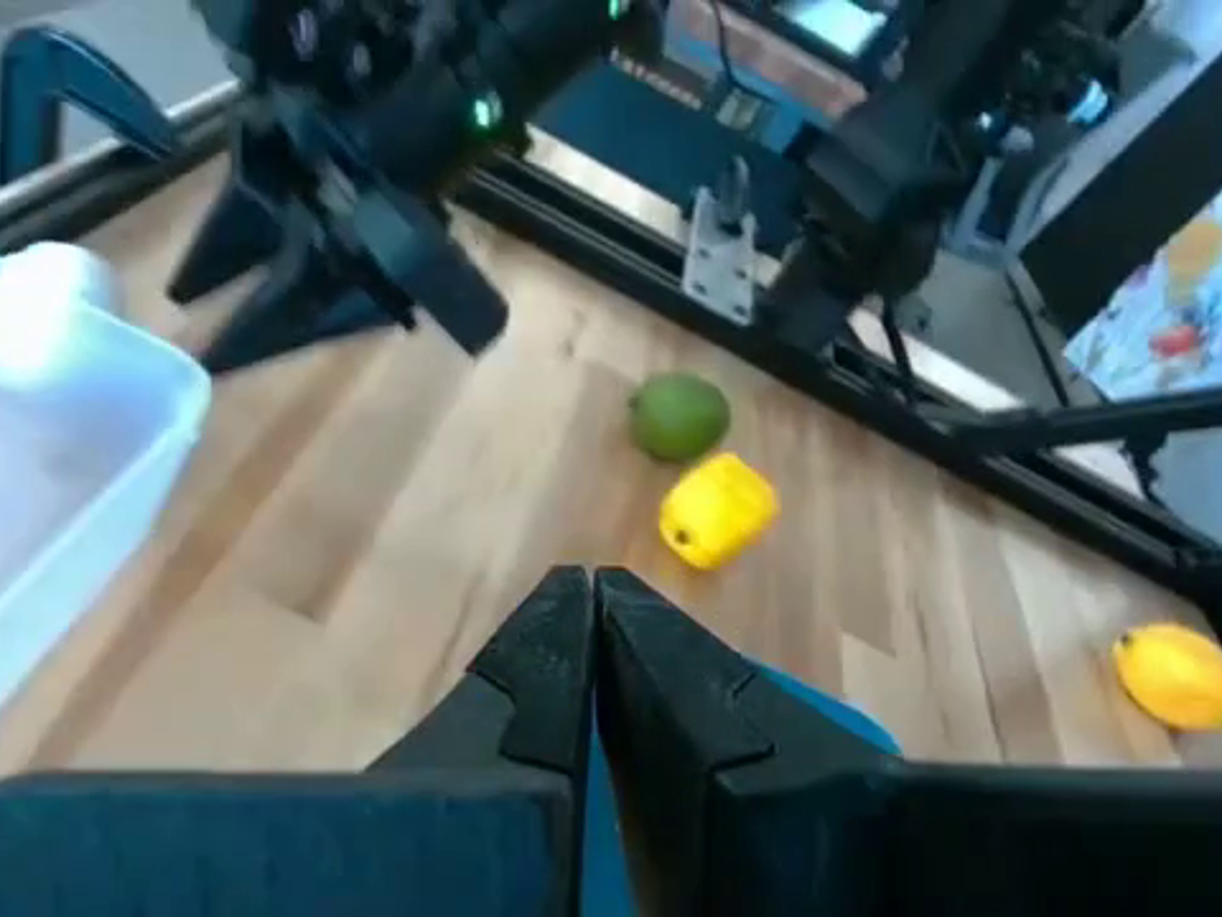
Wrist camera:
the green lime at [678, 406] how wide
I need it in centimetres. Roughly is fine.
Probably around 5 centimetres.
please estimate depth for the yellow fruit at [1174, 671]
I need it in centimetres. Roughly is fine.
Maybe 45 centimetres.
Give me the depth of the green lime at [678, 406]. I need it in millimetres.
Close to 426 millimetres.
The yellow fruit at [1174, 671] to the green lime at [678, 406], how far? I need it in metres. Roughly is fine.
They're about 0.31 metres apart.
